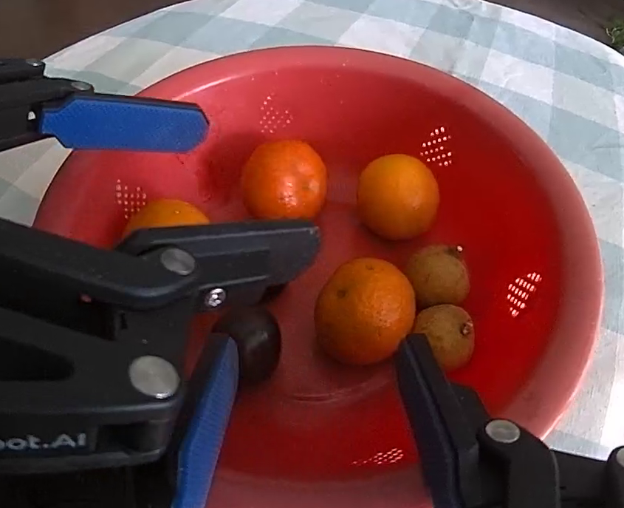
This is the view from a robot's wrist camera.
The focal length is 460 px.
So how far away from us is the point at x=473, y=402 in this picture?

around 8.6 cm

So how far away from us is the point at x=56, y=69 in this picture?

around 30.1 cm

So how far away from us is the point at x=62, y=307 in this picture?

around 7.0 cm

